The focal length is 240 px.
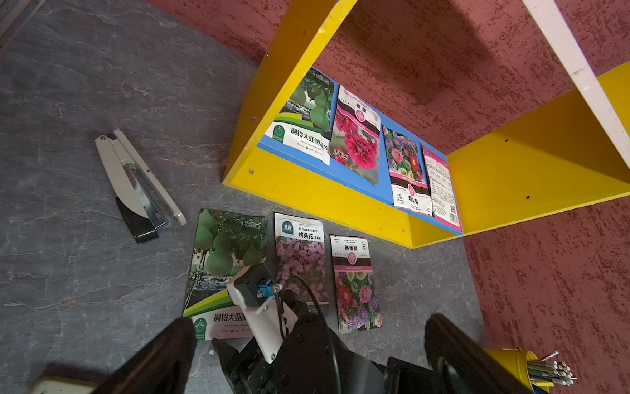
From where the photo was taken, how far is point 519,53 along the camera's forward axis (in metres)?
0.575

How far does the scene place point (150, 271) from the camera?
32.0 centimetres

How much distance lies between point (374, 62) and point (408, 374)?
0.591 metres

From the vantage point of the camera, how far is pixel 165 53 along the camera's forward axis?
438 mm

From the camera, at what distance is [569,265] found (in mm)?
658

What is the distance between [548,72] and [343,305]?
750 millimetres

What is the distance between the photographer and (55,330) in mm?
256

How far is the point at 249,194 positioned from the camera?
44.0cm

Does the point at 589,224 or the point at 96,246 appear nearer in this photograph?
the point at 96,246

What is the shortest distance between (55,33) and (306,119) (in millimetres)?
396

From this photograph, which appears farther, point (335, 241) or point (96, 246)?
point (335, 241)

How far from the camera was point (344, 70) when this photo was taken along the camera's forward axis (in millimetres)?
608

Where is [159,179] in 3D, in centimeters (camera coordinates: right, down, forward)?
(-23.8, -2.5, 36.3)

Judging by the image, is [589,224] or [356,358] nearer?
[356,358]

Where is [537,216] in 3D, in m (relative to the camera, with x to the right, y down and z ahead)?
(0.404, 0.033, 0.450)

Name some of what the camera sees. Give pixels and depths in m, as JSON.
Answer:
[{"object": "yellow shelf", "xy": [303, 189], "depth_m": 0.501}, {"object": "white stapler", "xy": [135, 186], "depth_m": 0.318}]

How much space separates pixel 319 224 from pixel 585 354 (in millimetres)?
720

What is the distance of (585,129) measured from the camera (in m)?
0.421
